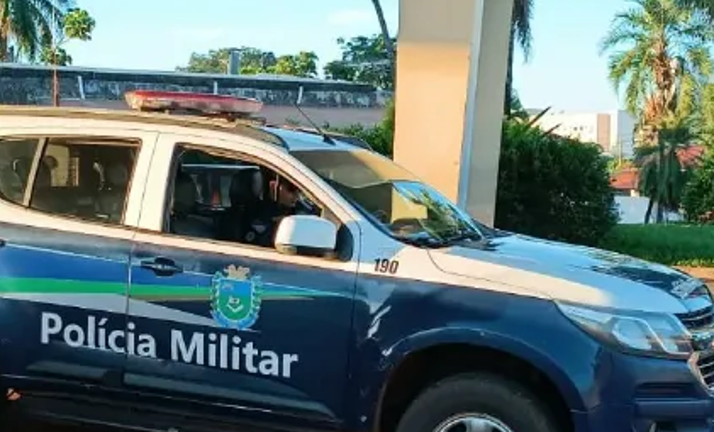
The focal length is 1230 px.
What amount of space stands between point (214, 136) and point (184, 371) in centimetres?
124

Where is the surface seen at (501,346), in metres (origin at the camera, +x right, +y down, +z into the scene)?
(0.65, 0.58, 5.50)

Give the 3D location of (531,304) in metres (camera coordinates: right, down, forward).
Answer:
(0.79, 0.40, 5.52)

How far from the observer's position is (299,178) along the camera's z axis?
619cm

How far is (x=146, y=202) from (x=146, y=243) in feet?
0.77

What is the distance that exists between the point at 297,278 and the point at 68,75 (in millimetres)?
29894

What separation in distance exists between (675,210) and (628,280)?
3091 cm

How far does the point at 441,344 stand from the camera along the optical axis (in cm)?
564

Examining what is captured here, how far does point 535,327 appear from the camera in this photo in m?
5.48

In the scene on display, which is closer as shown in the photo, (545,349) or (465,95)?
(545,349)

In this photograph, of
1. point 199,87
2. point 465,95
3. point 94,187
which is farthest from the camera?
point 199,87

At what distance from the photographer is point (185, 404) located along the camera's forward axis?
6135mm

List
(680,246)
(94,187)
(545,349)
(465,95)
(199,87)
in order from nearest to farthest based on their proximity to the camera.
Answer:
(545,349) → (94,187) → (465,95) → (680,246) → (199,87)

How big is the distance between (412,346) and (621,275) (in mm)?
1048

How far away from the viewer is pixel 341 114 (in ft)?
118

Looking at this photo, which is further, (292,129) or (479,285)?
(292,129)

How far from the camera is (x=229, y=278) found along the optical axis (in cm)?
601

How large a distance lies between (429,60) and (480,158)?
20.8 feet

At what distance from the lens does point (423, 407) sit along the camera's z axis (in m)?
5.66

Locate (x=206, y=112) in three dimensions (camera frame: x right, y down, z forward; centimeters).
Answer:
(-85, -58, 692)

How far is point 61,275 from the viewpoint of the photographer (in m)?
6.38

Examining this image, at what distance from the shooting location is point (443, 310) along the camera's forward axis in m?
5.61

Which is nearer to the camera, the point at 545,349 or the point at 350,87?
the point at 545,349
